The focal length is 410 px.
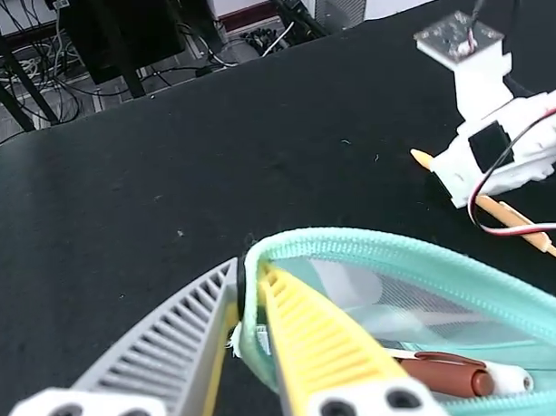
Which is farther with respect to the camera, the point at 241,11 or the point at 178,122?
the point at 241,11

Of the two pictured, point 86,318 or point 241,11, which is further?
point 241,11

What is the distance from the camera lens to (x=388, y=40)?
451 mm

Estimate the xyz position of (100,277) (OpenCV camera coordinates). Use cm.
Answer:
(-14.5, 5.7, 33.6)

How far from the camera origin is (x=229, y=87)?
435 millimetres

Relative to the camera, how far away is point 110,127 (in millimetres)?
416

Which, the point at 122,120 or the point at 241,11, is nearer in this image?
the point at 122,120

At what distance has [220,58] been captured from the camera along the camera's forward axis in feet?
5.180

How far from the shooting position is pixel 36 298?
331 mm

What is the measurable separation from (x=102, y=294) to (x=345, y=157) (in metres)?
0.242

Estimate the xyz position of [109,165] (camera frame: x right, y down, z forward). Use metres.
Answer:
(-0.162, -0.041, 0.393)

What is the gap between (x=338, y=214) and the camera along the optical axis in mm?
364

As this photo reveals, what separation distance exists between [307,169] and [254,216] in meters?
0.069

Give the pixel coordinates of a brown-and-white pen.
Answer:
[450, 374]

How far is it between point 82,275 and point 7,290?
0.063m

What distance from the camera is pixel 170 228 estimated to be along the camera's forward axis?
1.168ft

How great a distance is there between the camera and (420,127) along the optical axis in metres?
0.400

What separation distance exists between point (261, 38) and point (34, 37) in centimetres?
94.4
